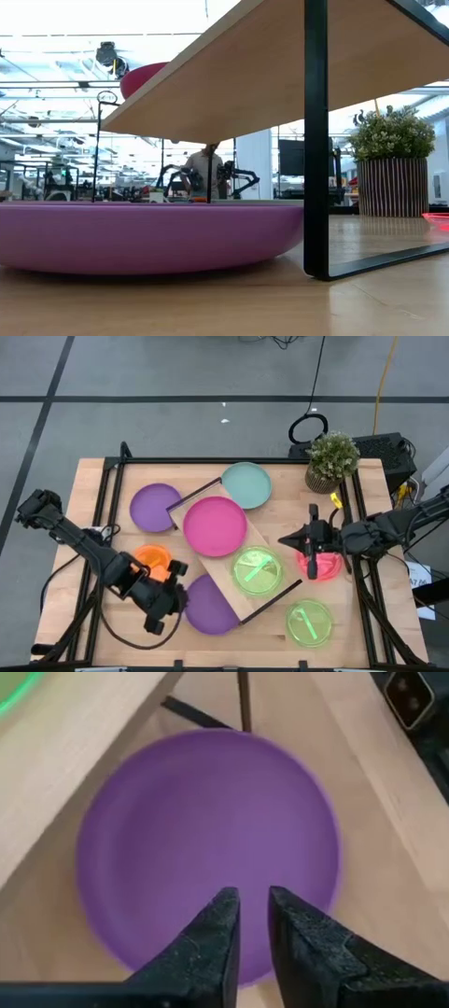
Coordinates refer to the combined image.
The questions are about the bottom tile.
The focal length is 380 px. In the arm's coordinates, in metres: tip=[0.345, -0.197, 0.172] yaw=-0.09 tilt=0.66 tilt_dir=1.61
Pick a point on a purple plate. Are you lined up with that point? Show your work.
Purple plate: at (205, 837)
Spot straight below the gripper: (256, 937)
Gap right in the picture ≈ -0.037 m
Gap up in the picture ≈ 0.076 m
Picture right, in the arm's axes = (cos(yaw), sin(yaw)) = (cos(-0.09), sin(-0.09)) = (0.996, -0.090)
Picture up, in the arm's axes = (-sin(yaw), cos(yaw)) = (0.090, 0.996)
Move = gap right × picture right + gap up × picture up = -0.037 × (0.996, -0.090) + 0.076 × (0.090, 0.996) = (-0.030, 0.079) m
Target = tip + move = (0.345, -0.197) + (-0.030, 0.079) = (0.315, -0.118) m
Distance to move = √((-0.030)² + 0.079²) = 0.085 m
Lined up (within 0.02 m)? 0.085 ≥ 0.02, so no
